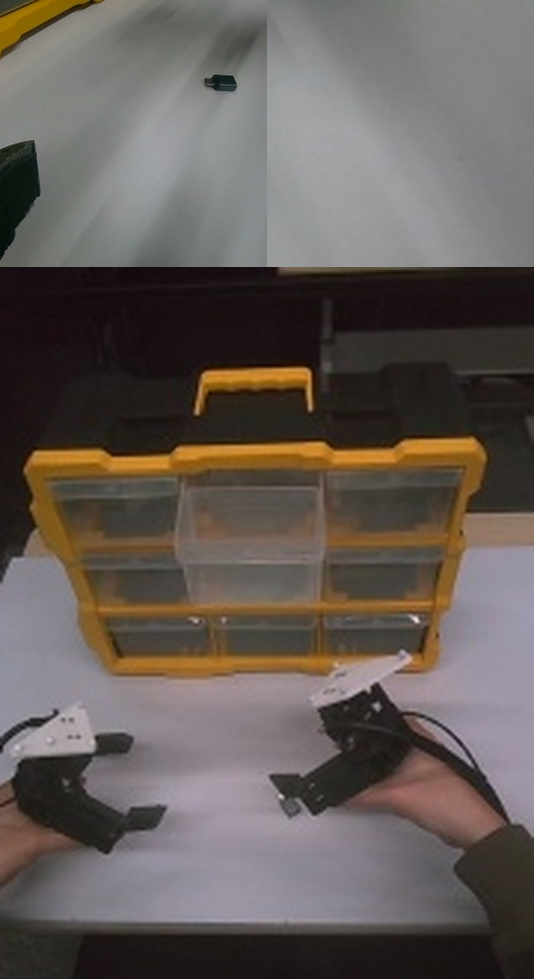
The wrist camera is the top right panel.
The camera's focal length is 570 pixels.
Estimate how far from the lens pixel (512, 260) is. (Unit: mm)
171 mm
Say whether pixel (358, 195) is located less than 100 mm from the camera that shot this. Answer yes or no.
no
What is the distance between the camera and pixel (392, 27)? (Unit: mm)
241 mm
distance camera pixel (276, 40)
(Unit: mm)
247 mm
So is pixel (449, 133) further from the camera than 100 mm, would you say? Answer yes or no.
yes
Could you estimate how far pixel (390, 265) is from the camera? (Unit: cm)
18 cm
